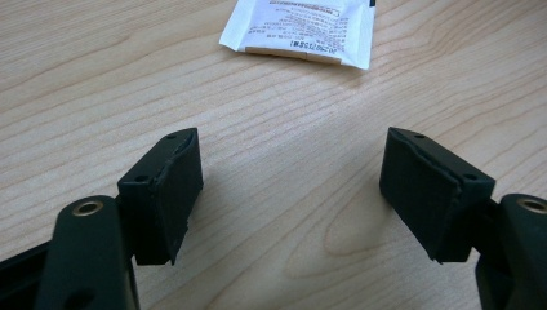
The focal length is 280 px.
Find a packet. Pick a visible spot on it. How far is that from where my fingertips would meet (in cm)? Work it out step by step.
Where the fingertips would meet: pixel (285, 143), depth ≈ 10.8 cm
Packet: pixel (314, 30), depth ≈ 13.1 cm
Ahead = object depth - fingertip depth = 13.1 - 10.8 = 2.3 cm
Right of the fingertips ≈ 1.4 cm
Down from the fingertips ≈ -5.4 cm
Distance = √(ahead² + right² + down²) = √(2.3² + 1.4² + (-5.4)²) = 6.0 cm
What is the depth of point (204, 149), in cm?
11.1
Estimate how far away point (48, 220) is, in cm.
9.8
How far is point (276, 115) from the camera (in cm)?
11.8
